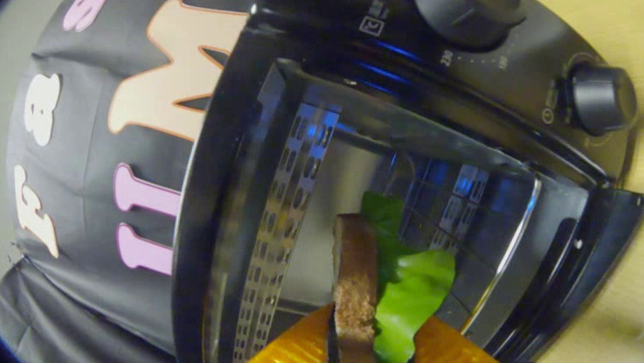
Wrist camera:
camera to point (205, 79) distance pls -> Roughly 20.5 inches
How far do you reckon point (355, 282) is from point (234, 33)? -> Roughly 24.0 inches
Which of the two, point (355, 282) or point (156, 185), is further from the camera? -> Point (156, 185)
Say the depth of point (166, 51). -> Roughly 19.6 inches
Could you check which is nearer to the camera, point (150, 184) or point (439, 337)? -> Point (439, 337)
